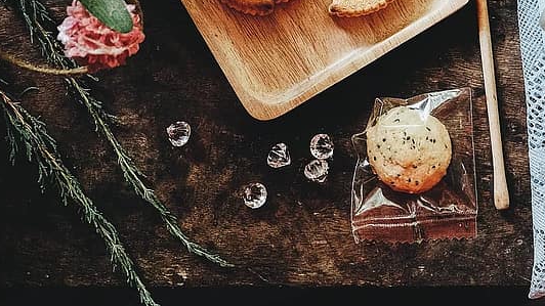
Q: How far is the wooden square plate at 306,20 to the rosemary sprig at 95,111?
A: 11.9 cm
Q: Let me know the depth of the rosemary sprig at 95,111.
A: 60.8 cm
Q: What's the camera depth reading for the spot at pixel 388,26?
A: 61.7 cm
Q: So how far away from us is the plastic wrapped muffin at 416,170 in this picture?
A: 59.8 cm
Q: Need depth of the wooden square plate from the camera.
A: 61.6 cm
